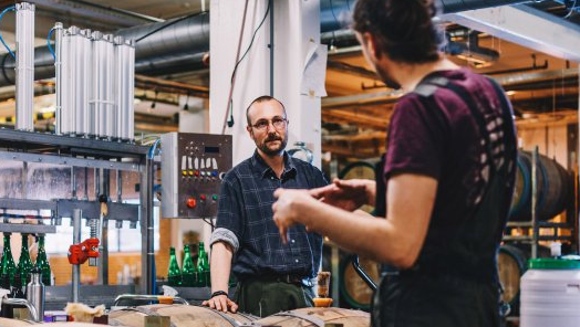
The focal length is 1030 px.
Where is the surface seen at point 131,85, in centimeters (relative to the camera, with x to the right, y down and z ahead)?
(-94, -46, 614)

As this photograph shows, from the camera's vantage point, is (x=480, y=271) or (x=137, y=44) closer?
(x=480, y=271)

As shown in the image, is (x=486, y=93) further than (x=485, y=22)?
No

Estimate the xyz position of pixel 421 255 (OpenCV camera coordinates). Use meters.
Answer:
(0.26, 0.19, 2.08)

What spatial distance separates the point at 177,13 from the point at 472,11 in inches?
164

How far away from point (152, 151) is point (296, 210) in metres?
4.18

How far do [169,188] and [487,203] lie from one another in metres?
4.31

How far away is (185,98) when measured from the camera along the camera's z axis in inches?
633

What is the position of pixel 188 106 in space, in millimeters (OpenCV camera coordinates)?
(-1543, -868, 15765)

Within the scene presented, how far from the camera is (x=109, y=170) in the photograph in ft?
19.9

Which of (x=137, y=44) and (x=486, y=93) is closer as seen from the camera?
(x=486, y=93)

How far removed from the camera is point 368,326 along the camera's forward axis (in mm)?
3682

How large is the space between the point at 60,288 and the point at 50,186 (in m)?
0.59

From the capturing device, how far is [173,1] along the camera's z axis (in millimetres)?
11319

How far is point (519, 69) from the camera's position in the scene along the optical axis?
14133mm

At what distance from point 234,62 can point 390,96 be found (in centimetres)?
663

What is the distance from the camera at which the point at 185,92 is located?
47.1ft

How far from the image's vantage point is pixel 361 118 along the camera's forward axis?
1571cm

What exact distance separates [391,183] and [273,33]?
215 inches

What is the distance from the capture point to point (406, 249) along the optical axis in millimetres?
2012

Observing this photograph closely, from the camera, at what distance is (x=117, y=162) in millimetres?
6006

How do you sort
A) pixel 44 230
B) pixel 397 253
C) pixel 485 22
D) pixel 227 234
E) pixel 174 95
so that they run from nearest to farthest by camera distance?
1. pixel 397 253
2. pixel 227 234
3. pixel 44 230
4. pixel 485 22
5. pixel 174 95

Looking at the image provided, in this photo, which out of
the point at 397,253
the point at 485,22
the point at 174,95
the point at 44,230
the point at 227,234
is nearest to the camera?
the point at 397,253
